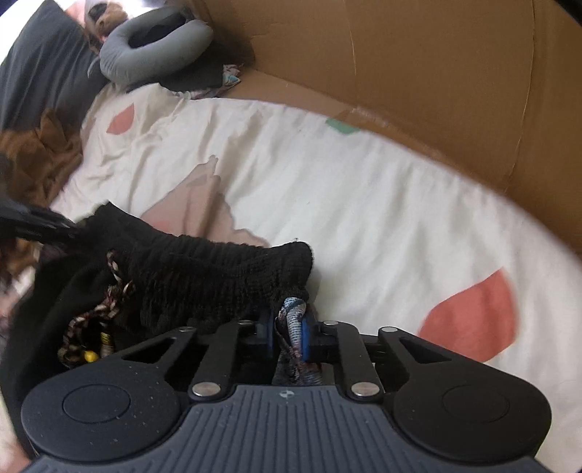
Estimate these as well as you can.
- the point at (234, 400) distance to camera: 5.3 centimeters
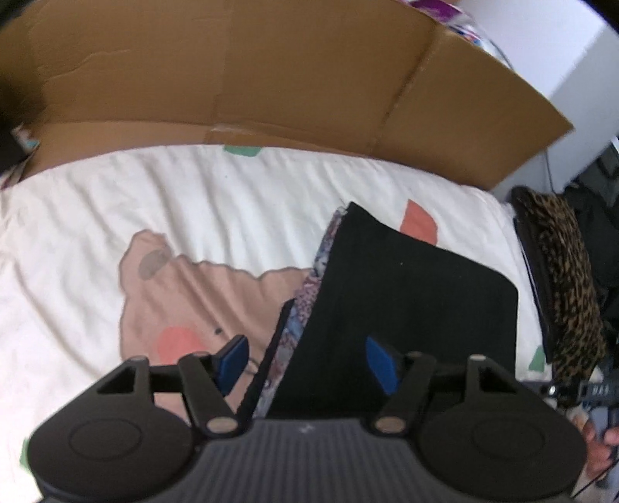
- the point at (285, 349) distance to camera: 18.8 centimeters
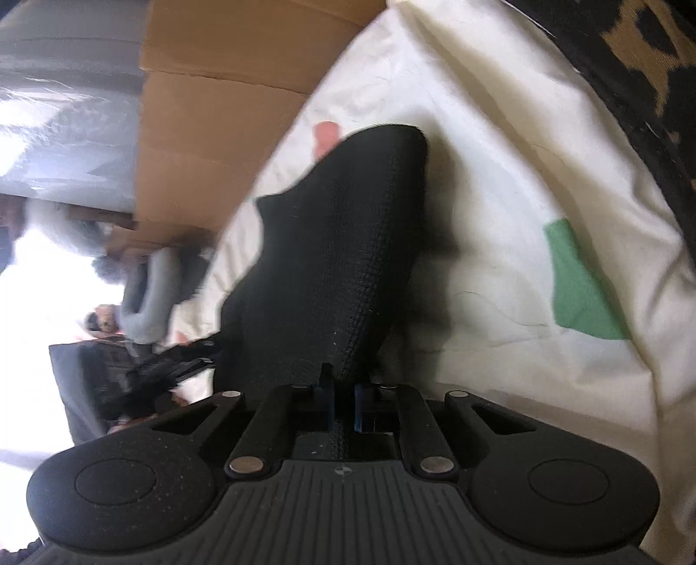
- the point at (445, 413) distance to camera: 8.4 centimeters
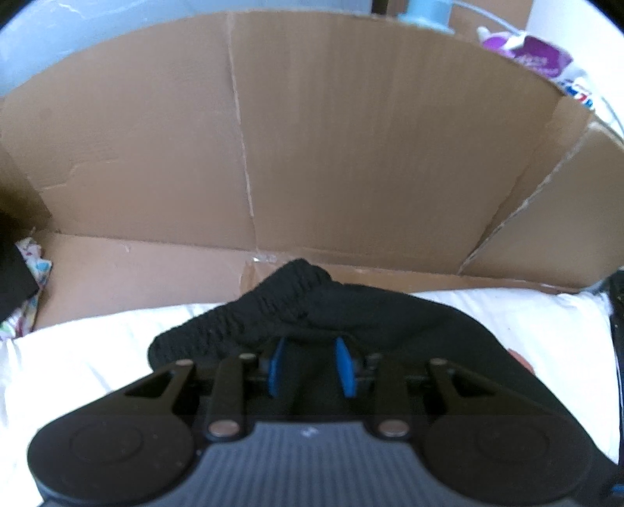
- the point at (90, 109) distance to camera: 14.1 centimeters
